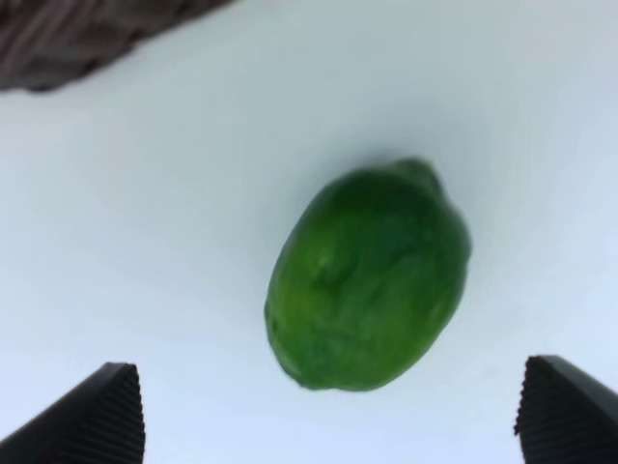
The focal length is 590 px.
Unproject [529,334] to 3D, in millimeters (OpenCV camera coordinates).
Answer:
(84, 41, 225)

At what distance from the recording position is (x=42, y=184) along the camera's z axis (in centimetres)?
25.6

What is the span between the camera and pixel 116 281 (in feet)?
0.828

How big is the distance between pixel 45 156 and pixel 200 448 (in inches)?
5.55

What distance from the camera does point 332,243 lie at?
18.4 cm

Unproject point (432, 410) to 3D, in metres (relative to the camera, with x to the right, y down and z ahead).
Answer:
(0.049, 0.072, 0.234)

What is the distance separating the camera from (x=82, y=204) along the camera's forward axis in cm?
25.3

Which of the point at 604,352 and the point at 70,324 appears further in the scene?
the point at 70,324

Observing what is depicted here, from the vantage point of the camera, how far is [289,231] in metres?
0.240

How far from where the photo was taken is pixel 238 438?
0.248 metres

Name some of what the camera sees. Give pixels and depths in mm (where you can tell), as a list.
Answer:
- dark basket (58, 39)
- lime (368, 277): 182 mm

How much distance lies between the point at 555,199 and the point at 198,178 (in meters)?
0.140

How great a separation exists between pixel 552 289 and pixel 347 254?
0.091 metres

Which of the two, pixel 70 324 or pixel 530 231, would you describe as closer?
pixel 530 231

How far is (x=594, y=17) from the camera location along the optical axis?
0.216 m

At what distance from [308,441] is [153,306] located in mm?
86

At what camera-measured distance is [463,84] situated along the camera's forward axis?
0.225 m
